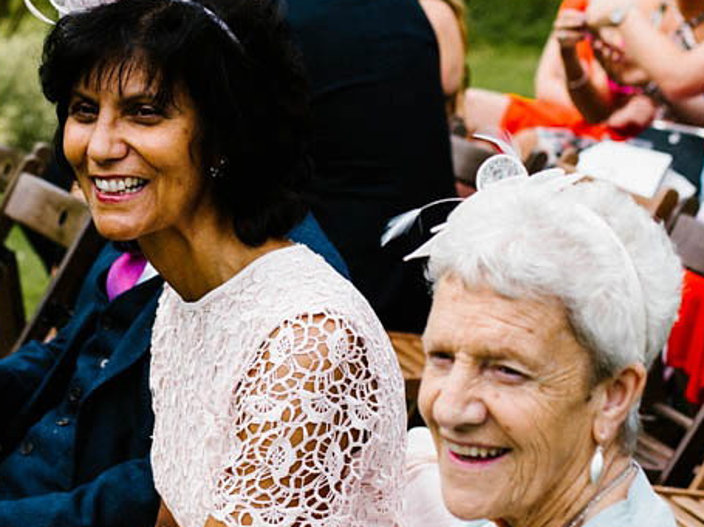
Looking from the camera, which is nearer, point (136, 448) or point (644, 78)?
point (136, 448)

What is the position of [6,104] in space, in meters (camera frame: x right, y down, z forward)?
(-2.22, -1.02, 10.48)

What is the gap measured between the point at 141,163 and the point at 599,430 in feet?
3.17

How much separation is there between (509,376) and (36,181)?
9.67 ft

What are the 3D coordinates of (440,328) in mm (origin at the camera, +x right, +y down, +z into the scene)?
(116, 86, 2260)

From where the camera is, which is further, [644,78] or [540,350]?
[644,78]

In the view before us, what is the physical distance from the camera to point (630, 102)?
24.9ft

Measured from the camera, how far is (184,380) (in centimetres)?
286

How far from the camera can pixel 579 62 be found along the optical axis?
7.37m

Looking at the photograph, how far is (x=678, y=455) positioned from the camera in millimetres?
4724

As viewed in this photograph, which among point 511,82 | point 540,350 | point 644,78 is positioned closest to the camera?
point 540,350

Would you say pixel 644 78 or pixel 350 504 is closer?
pixel 350 504

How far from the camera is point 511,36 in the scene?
17.5 m

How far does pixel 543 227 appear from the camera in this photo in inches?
86.5

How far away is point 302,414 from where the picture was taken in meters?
2.63

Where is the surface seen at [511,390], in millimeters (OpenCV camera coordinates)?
(204, 164, 2213)

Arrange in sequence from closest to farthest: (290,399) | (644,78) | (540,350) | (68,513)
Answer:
1. (540,350)
2. (290,399)
3. (68,513)
4. (644,78)

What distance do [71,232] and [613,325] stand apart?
2723 millimetres

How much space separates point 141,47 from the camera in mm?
2832

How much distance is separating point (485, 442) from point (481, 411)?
41mm

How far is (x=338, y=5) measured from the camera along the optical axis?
4873 mm

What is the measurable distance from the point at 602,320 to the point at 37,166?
128 inches

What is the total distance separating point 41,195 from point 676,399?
250 centimetres
